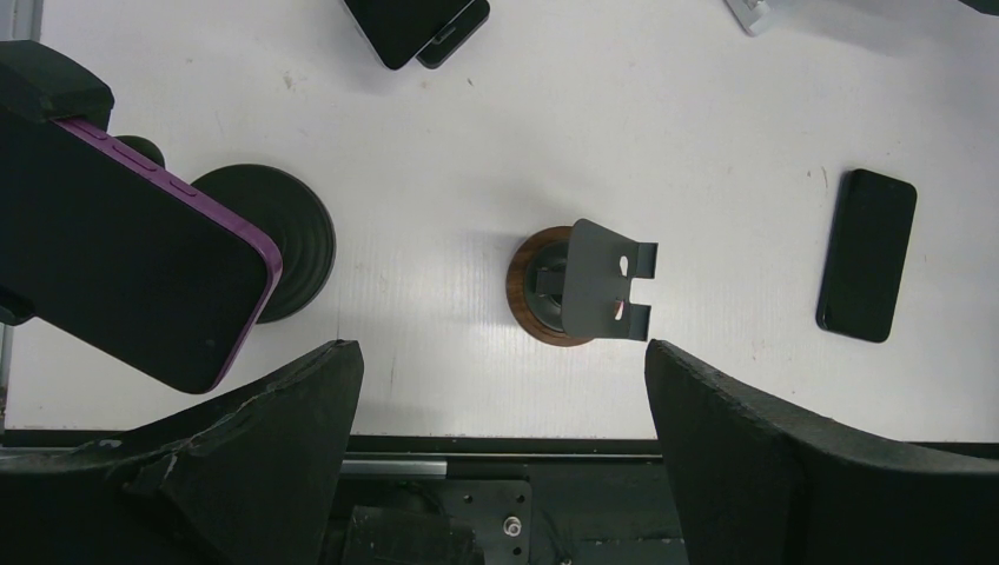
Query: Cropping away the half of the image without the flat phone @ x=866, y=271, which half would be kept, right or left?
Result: right
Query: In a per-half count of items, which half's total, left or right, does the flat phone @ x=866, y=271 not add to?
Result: left
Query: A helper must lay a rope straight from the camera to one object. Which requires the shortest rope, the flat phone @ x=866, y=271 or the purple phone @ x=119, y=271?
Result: the purple phone
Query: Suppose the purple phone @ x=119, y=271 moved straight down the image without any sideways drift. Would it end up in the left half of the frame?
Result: yes
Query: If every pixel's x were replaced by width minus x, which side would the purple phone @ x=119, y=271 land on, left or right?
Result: right
